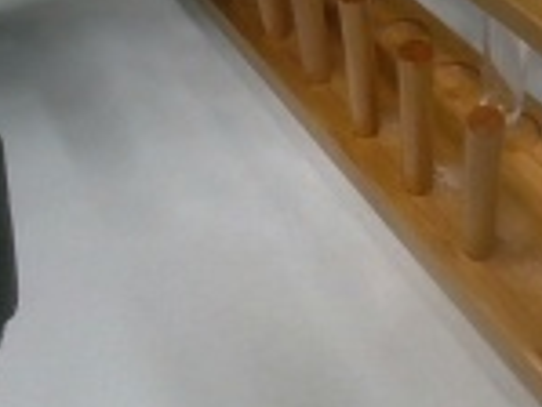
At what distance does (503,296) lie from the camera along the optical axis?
0.22 meters

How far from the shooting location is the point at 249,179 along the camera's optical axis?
28.3cm

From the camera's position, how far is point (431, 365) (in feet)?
0.76

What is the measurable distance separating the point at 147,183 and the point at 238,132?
39 mm

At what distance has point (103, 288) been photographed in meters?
0.26

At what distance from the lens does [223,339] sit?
246 millimetres

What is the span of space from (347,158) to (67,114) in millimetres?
119

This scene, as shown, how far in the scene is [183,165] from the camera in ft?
0.95

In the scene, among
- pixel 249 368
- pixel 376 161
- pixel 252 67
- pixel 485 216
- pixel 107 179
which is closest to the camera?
pixel 485 216

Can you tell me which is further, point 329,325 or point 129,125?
point 129,125

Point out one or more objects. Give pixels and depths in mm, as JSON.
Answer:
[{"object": "wooden rack", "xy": [536, 230], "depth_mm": 235}]

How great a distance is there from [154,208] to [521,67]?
0.13m

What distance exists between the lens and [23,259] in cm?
27.5

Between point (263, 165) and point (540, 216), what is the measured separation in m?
0.10

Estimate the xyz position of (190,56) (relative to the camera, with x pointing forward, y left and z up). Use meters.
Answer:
(0.327, 0.033, 0.061)

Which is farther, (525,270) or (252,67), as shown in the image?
(252,67)

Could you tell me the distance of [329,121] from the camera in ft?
0.90

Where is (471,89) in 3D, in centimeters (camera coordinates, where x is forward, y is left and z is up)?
(27.5, -7.1, 4.1)
